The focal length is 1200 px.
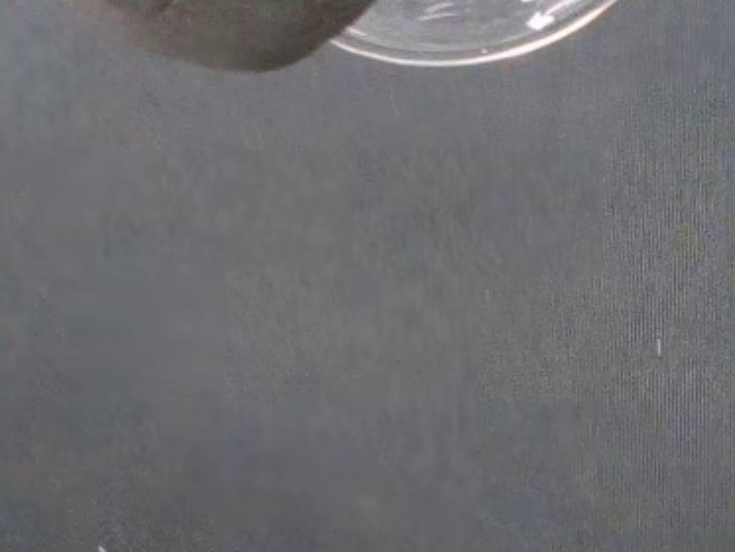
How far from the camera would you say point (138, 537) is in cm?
23.6

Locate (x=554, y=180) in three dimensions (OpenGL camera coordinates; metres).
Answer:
(0.041, 0.021, -0.264)

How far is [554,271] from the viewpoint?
25.3 cm

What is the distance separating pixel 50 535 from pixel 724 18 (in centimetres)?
18.7

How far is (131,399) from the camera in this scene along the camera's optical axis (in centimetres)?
25.1

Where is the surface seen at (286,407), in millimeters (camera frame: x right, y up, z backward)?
(-17, -27, -246)

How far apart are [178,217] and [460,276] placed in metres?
0.066

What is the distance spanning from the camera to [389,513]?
0.761ft

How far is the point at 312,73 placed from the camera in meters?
0.288

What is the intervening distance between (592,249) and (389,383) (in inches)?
2.05

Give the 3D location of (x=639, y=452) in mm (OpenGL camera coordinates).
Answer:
(52, -34, -232)

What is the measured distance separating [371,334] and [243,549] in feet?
0.167

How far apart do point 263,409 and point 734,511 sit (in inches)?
3.65

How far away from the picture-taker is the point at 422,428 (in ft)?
0.787

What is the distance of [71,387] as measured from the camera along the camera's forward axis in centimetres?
25.5

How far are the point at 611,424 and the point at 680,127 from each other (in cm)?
7.3

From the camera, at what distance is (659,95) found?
27.2cm

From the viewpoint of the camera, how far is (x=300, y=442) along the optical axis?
0.242m
